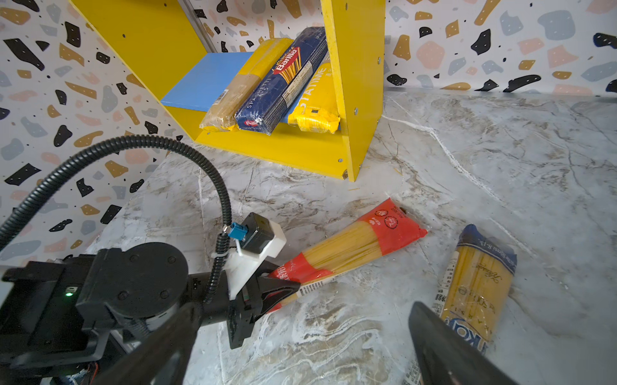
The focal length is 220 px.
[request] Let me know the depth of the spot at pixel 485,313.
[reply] It's 0.257 metres away.
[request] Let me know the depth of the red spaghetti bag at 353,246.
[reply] It's 0.319 metres away.
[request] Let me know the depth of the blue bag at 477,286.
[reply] It's 0.269 metres away.
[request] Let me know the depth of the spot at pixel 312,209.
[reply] It's 0.434 metres away.
